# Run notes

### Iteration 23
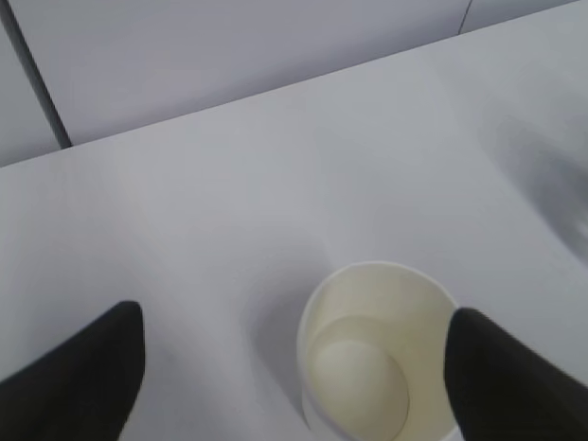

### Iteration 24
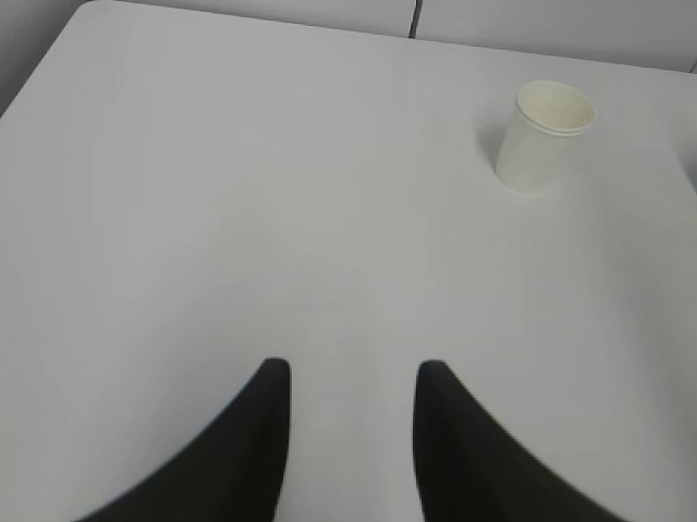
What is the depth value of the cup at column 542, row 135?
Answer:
0.461 meters
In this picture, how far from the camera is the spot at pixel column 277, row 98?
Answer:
0.579 meters
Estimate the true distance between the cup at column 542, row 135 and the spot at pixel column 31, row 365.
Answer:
0.427 meters
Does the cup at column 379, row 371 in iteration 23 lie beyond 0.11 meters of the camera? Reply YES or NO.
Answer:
YES
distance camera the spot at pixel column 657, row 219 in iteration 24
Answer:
0.521 meters
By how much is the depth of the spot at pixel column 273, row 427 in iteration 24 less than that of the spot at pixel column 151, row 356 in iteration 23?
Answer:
0.172 meters
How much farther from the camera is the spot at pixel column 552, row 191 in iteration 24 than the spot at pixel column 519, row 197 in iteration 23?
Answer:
0.179 meters
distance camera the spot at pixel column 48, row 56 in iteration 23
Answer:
0.318 meters
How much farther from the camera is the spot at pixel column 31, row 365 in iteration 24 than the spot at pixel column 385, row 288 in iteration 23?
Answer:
0.124 meters
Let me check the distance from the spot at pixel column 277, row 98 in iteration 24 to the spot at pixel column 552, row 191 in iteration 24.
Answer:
0.302 meters
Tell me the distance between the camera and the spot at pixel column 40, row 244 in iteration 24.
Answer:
0.420 meters
